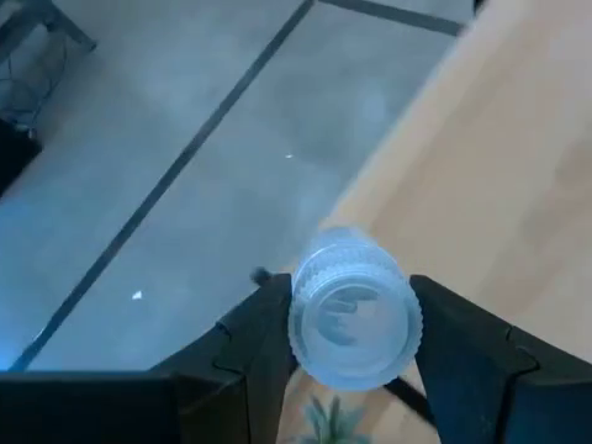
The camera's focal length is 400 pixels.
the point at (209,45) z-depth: 2.12 m
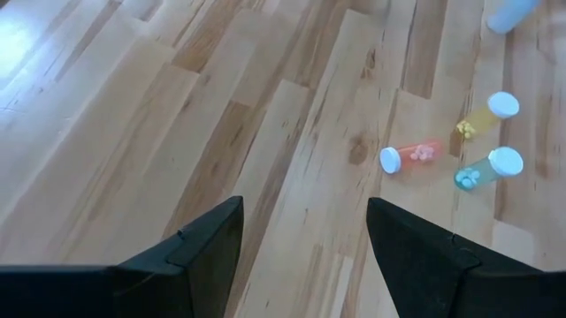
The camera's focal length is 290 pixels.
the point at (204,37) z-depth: 0.35 m
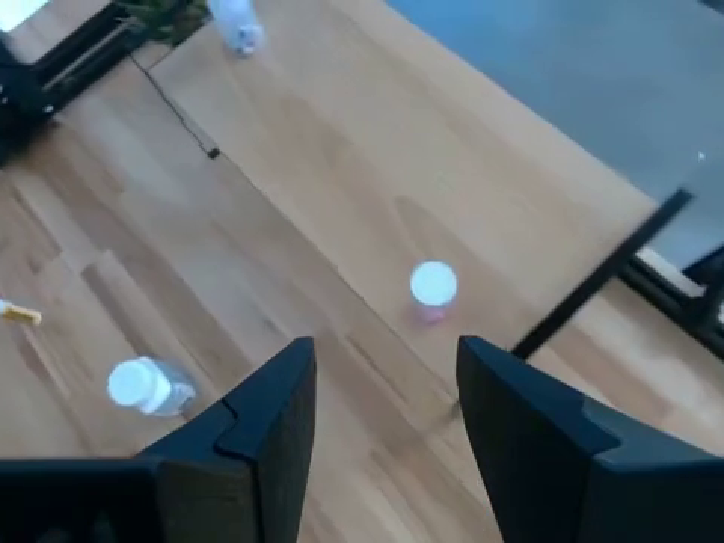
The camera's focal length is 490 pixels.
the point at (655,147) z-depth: 1.44 m
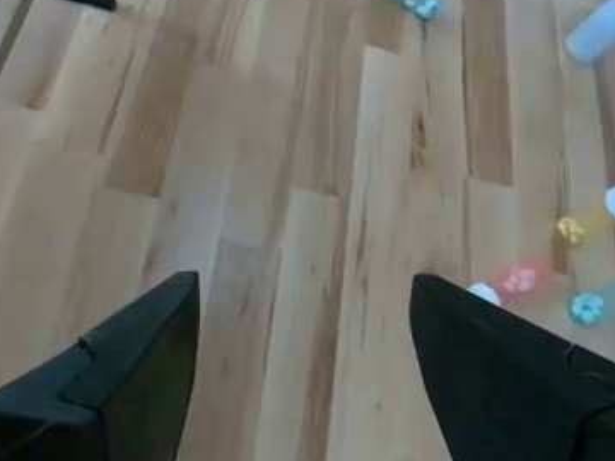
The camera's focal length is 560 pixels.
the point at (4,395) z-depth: 0.06 m
